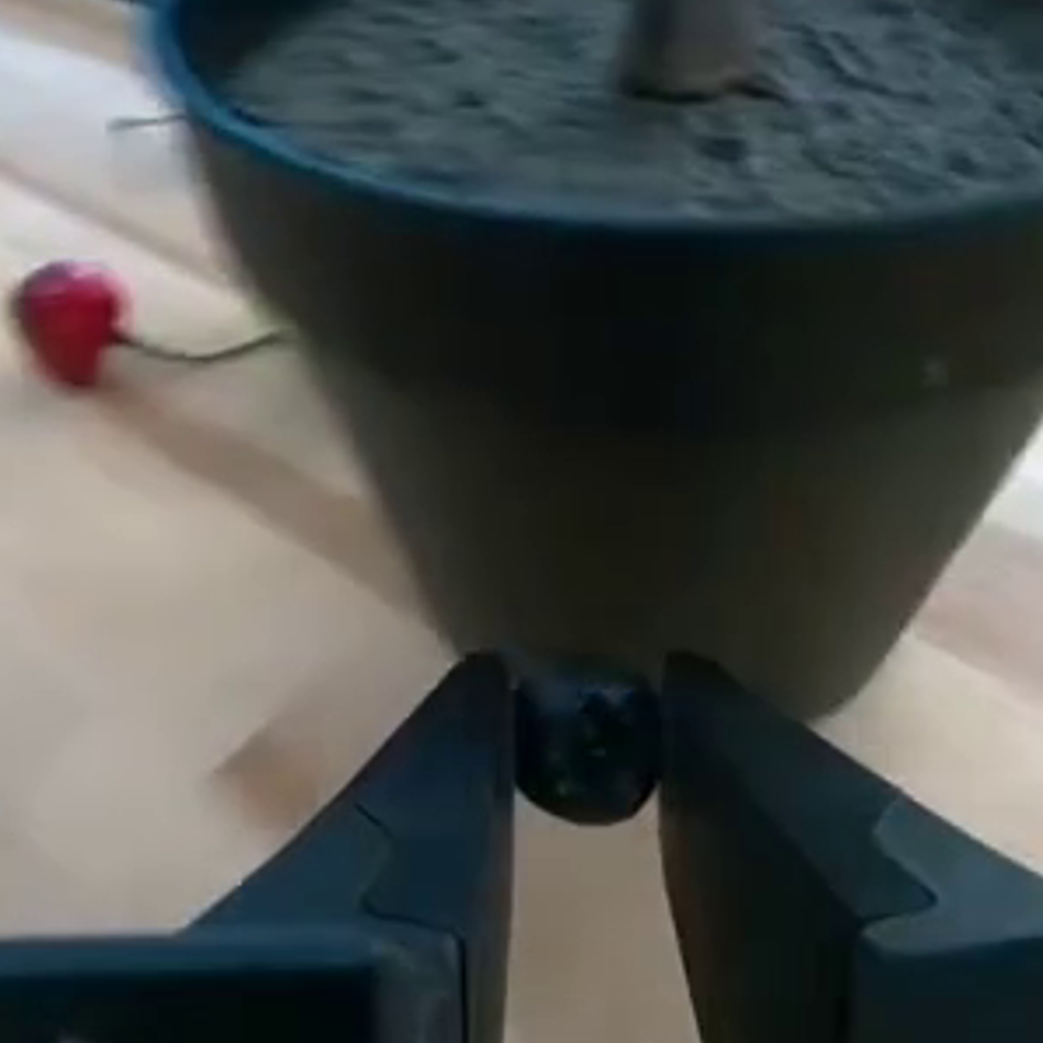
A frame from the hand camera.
Operator: Which side of the image has the plant pot at [694, 418] in it, right or left?
Robot: right
Operator: Pulling the strawberry at [64, 302] toward the side edge of the photo it's farthest from: right or left?
Robot: right
